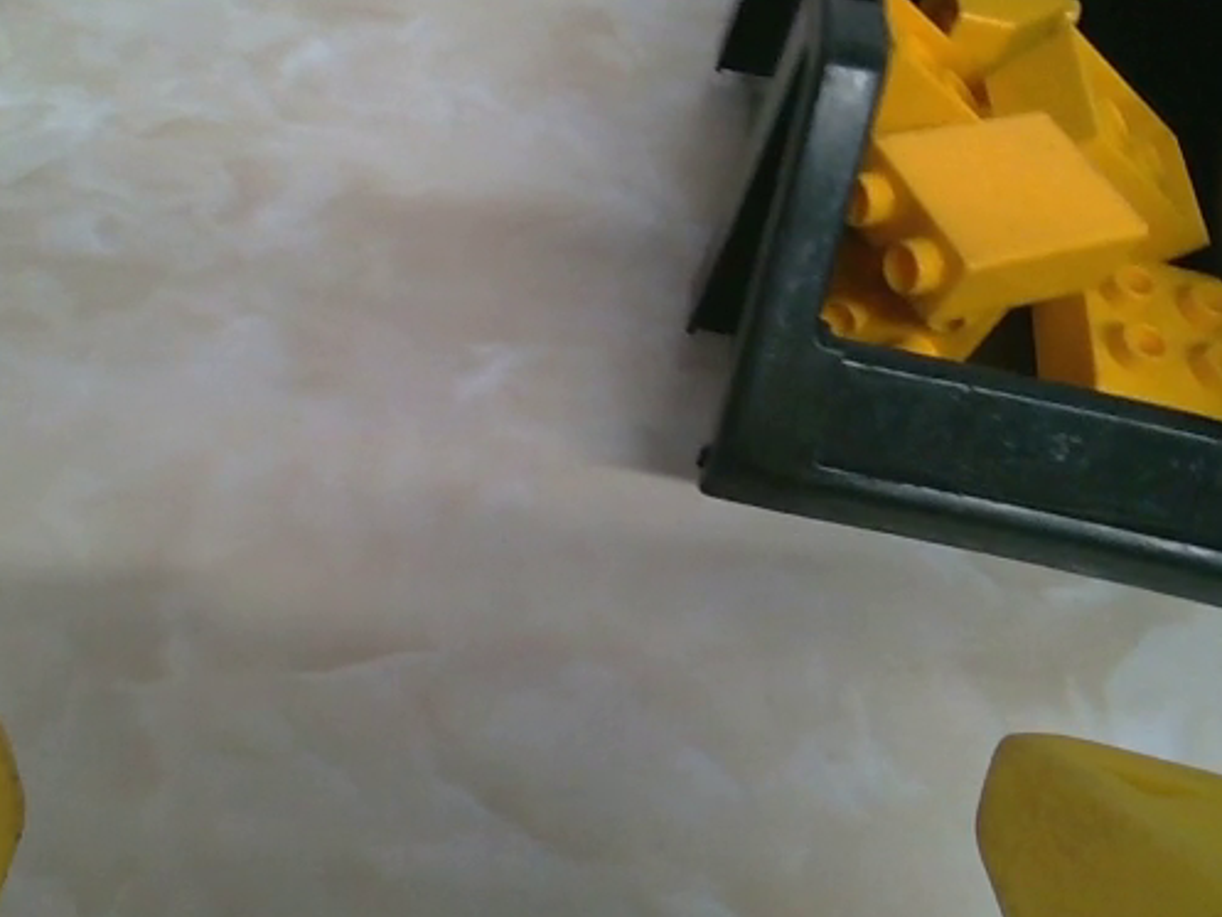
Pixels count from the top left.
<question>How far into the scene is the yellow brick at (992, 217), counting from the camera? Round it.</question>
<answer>16 cm</answer>
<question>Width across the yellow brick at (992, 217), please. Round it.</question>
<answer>4 cm</answer>
